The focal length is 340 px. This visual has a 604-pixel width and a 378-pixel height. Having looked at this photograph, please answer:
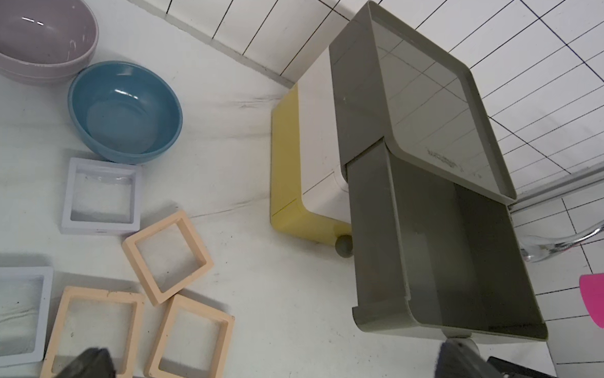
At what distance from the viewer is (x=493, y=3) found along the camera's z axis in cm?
51.9

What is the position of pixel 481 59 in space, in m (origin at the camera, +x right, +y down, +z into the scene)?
(0.294, -0.204, 0.601)

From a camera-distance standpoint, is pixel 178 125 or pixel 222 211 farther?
pixel 222 211

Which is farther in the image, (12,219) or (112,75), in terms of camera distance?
(112,75)

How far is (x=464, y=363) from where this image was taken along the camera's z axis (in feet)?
0.30

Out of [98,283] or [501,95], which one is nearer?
[98,283]

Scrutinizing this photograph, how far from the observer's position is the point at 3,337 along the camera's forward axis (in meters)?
0.26

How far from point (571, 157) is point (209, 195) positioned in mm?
795

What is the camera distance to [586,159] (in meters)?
0.82

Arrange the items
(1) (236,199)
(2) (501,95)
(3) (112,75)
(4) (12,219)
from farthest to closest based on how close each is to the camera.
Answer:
(2) (501,95) > (1) (236,199) > (3) (112,75) > (4) (12,219)

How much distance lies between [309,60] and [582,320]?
75.7 cm

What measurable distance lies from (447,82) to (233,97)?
0.961 feet

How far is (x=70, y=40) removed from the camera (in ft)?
1.17

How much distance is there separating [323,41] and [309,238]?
11.97 inches

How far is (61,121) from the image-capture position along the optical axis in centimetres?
34.3

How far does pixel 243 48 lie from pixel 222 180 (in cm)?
25.0

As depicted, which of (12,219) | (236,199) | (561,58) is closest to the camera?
(12,219)

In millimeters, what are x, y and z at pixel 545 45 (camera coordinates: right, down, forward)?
(381, -215, 580)

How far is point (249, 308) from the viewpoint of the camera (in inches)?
16.00

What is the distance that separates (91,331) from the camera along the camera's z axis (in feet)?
0.98

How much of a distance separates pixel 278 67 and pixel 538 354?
2.397 ft

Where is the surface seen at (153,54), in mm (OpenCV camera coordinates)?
(-208, -176, 451)

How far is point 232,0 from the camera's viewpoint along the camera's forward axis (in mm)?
503
